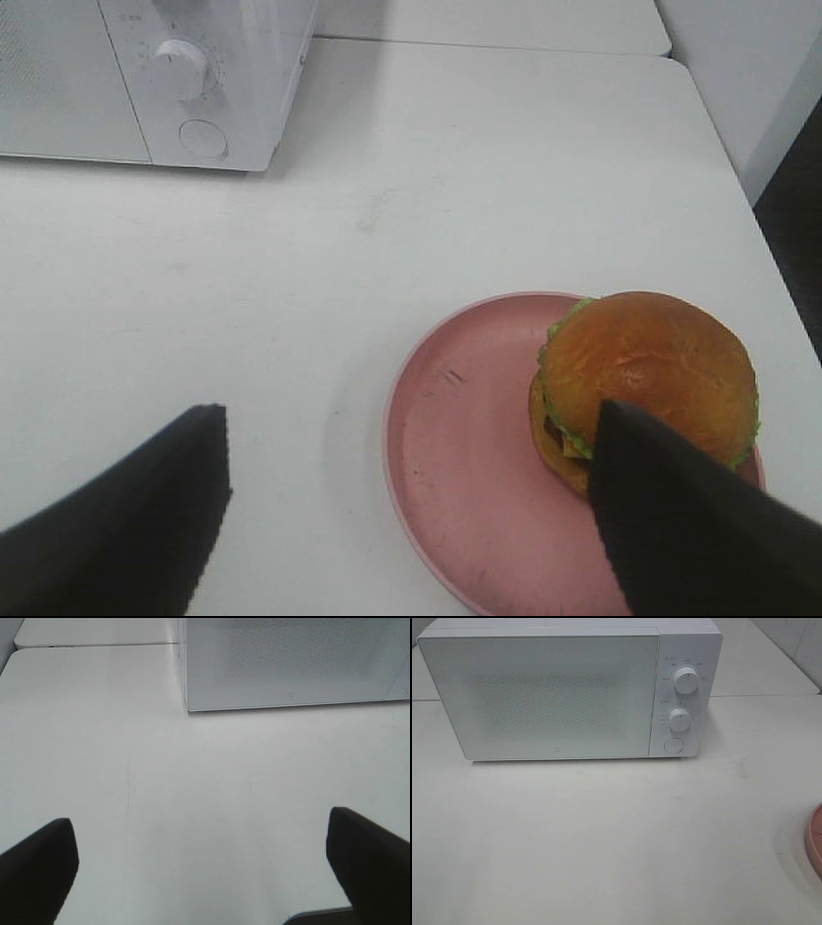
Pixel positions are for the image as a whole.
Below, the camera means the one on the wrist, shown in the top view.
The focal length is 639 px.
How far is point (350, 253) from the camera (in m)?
0.49
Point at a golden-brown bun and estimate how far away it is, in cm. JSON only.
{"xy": [649, 360], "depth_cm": 29.5}
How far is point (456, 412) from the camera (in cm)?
39.9
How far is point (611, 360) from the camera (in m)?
0.30
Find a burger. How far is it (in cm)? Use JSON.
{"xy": [642, 384], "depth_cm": 29.1}
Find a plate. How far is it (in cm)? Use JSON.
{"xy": [451, 435], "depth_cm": 38.9}
